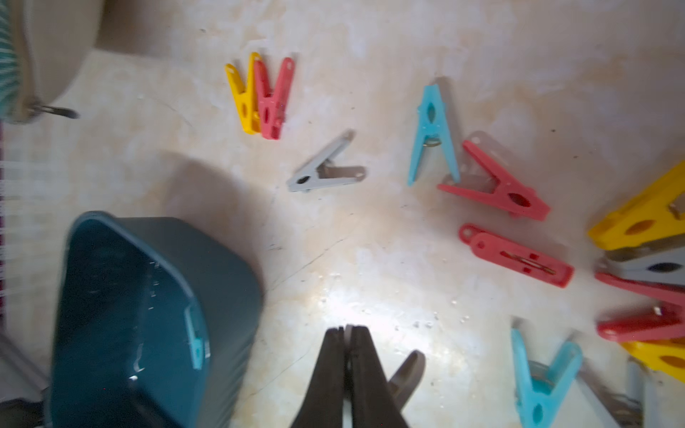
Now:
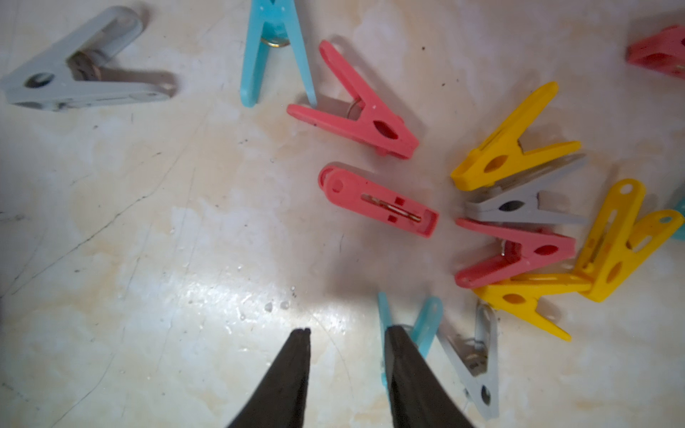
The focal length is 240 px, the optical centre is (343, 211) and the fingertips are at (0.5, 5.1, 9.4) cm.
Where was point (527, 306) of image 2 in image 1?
out of view
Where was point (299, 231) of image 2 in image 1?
[441, 270]
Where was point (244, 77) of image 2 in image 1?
[411, 169]
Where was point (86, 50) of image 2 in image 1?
[324, 161]
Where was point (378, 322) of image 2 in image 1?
[511, 355]
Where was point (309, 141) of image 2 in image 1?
[451, 205]
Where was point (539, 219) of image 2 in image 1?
out of view
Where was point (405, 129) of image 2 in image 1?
[537, 198]
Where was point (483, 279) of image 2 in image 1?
[632, 335]
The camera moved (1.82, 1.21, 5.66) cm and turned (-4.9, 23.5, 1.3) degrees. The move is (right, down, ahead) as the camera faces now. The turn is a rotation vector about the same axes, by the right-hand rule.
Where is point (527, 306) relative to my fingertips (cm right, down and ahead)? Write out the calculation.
In image 1: out of view, so can't triangulate
Depth by eye ≈ 11.6 cm
Right of the camera ≈ 8.9 cm
Down from the camera ≈ 4.3 cm
From the fingertips = (right, down, depth) − fingertips = (8.9, 4.3, 11.6) − (0.5, 5.1, 9.4) = (8.4, -0.8, 2.2) cm
Between the fingers? no
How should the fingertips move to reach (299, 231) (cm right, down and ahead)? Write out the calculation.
In image 1: (441, 270)
Lens distortion: small
Corrected for the turn = (441, 270) rotated by (4.9, -23.5, -1.3) degrees = (338, 244)
Shift in x = 338 − 299 = 39 px
Pixels from centre = 338 − 343 = -5 px
Depth = (focal length × move right − pixels from centre × move ahead) ÷ shift = (240 × 1.82 − (-5) × 5.66) ÷ 39 = (436.8 − (-28.3)) ÷ 39 = 465.1 ÷ 39 = 11.9 cm
Right of the camera = (x − centre x) × depth ÷ focal length = (299 − 343) × 11.9 ÷ 240 = -2.2 cm
Down from the camera = (y − centre y) × depth ÷ focal length = (231 − 211) × 11.9 ÷ 240 = 1.0 cm
From the fingertips = (right, down, depth) − fingertips = (-2.2, 1.0, 11.9) − (0.5, 5.1, 9.4) = (-2.7, -4.1, 2.5) cm
Between the fingers? no
